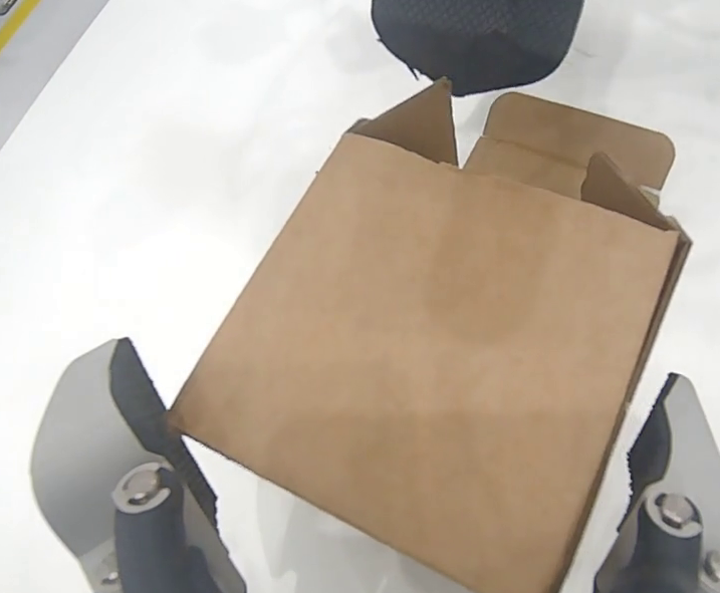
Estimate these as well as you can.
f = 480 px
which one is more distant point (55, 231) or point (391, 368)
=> point (55, 231)
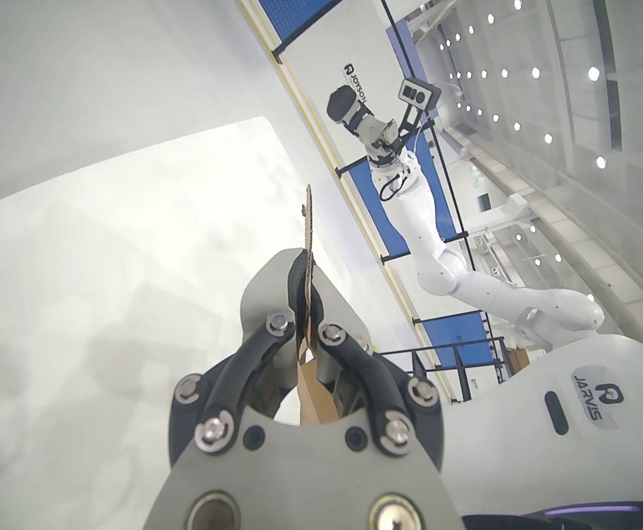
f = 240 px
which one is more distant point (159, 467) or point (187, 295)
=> point (187, 295)
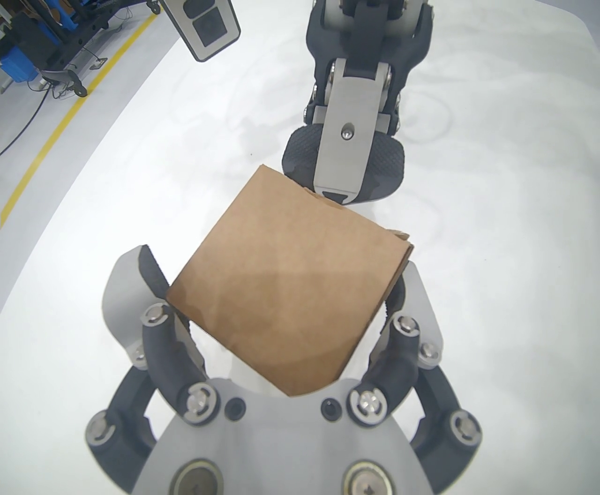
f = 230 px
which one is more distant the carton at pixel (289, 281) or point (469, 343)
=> point (469, 343)
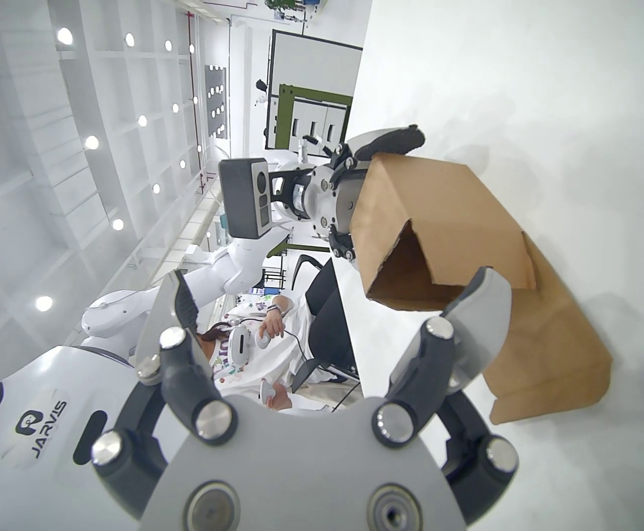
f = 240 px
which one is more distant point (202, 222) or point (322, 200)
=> point (202, 222)
